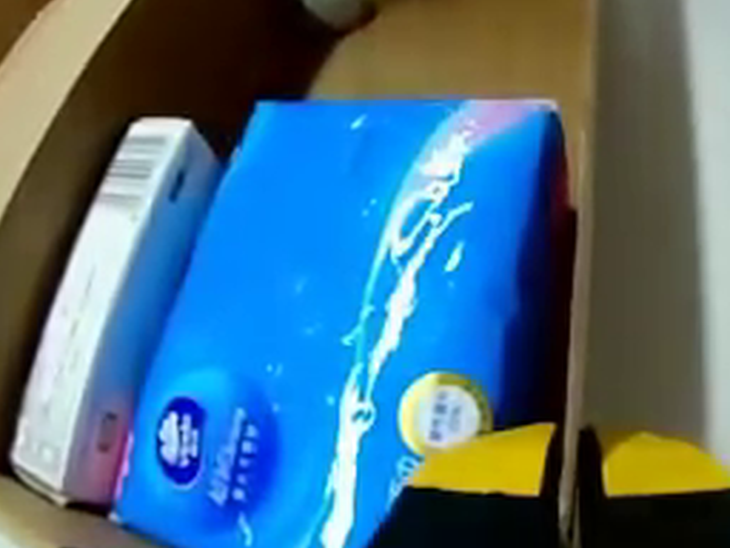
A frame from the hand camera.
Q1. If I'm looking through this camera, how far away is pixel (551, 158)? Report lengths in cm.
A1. 15.1 cm.

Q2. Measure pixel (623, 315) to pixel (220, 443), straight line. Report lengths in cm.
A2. 12.5 cm.

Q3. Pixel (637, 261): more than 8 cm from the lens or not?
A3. Yes.

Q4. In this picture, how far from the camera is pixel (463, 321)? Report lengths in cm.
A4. 13.1 cm.

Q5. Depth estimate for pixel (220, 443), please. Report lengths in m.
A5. 0.138 m.

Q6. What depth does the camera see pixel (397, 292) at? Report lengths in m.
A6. 0.139 m.

